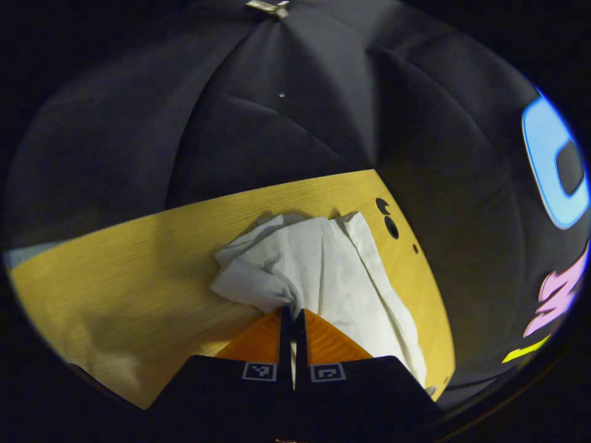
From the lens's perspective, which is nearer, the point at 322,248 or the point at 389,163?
the point at 322,248

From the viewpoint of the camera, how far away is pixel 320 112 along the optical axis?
0.386m

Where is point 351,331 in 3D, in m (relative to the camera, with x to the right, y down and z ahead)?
(0.058, 0.129, 0.167)

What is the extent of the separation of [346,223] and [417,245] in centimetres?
31.0

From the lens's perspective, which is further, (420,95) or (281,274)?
(420,95)

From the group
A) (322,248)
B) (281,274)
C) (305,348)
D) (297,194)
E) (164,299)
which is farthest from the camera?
(297,194)

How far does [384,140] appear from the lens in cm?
40.8

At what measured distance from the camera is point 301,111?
384 mm

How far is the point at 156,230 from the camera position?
12.7cm

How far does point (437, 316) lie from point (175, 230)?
59.0 cm

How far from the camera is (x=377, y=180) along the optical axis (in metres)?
0.462

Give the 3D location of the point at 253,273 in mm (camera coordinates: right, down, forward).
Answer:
(-31, 43, 138)

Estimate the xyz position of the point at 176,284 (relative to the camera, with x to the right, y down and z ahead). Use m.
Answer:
(-0.086, 0.051, 0.117)

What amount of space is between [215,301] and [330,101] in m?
0.462

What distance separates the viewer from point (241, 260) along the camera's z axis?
14.2cm

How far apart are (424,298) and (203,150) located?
0.654 metres

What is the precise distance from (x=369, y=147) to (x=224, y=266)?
0.466 m

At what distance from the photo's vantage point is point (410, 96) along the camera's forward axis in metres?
0.276

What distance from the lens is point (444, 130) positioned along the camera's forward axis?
0.270 meters

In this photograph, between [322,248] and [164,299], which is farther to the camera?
[322,248]

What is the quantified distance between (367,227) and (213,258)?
21.5 centimetres

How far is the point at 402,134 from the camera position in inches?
14.01

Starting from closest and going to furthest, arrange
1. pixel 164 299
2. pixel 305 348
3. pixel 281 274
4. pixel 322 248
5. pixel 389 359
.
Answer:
pixel 389 359 → pixel 305 348 → pixel 164 299 → pixel 281 274 → pixel 322 248
